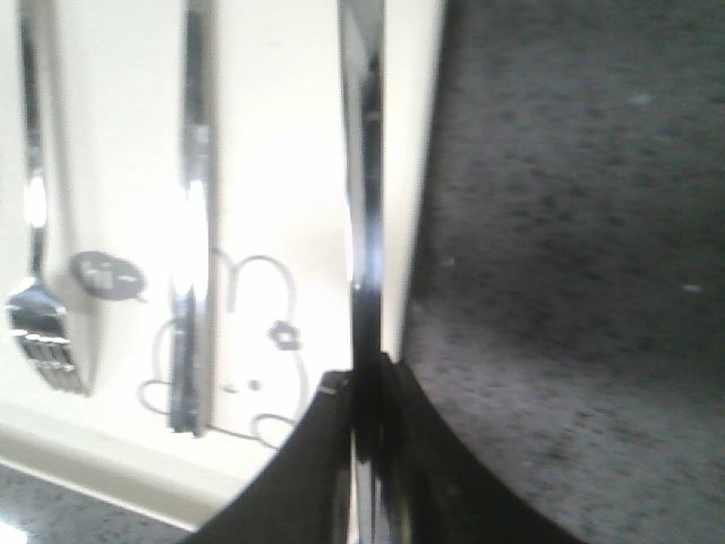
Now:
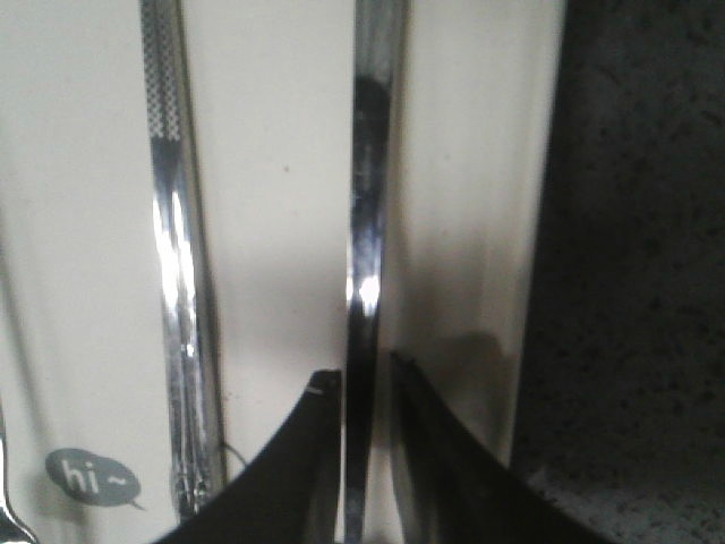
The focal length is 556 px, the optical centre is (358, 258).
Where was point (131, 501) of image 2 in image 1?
[137, 295]
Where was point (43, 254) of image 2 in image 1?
[98, 96]
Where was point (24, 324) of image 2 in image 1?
[72, 150]
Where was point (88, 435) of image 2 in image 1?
[110, 241]
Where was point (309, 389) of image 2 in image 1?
on the gripper
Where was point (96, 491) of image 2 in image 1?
[108, 287]
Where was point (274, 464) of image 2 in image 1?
on the gripper
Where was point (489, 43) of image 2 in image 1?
out of view
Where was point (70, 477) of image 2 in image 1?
[89, 275]
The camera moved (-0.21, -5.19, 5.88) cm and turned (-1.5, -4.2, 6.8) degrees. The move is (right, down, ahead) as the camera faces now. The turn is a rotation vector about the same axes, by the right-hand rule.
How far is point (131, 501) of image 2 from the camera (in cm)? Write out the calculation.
Match in image 1: (137, 295)
Lens distortion: small
Corrected for the turn = (137, 295) rotated by (1.5, 4.2, -6.8) degrees = (188, 302)
Disparity in y = 302 - 501 = -199 px
Pixels from centre = 302 - 258 = 44 px
Depth = (focal length × move down - pixels from centre × move ahead) / disparity = (556 × (-5.19) - 44 × 5.88) / (-199) = (-2885.64 - 258.72) / (-199) = -3144.36 / (-199) = 15.8 cm
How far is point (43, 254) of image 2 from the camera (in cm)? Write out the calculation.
Match in image 1: (98, 96)
Lens distortion: small
Corrected for the turn = (98, 96) rotated by (1.5, 4.2, -6.8) degrees = (127, 114)
Disparity in y = 114 - 254 = -140 px
Pixels from centre = 114 - 258 = -144 px
Depth = (focal length × move down - pixels from centre × move ahead) / disparity = (556 × (-5.19) - (-144) × 5.88) / (-140) = (-2885.64 - (-846.72)) / (-140) = -2038.92 / (-140) = 14.6 cm
